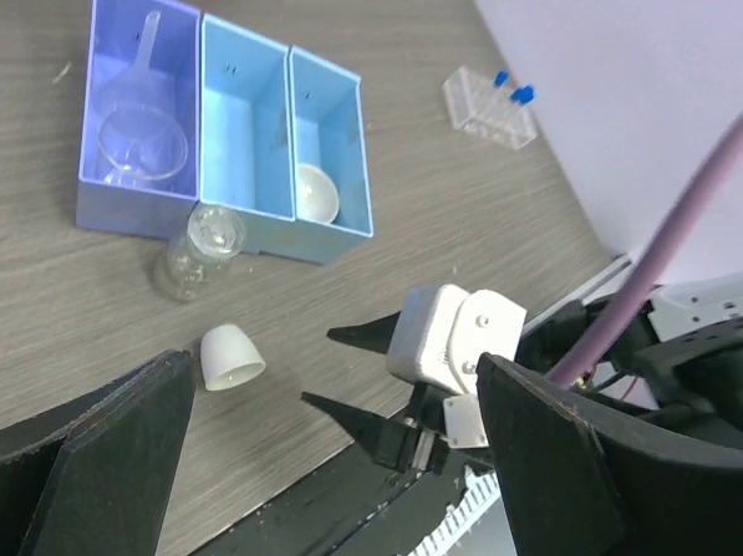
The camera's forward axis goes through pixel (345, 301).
Operator: To reach the small bottle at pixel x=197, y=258, what x, y, z offset in cm should be added to the fingertip position? Axes are the camera's: x right, y down, z forward.
Robot: (-9.5, -4.7, 17.3)
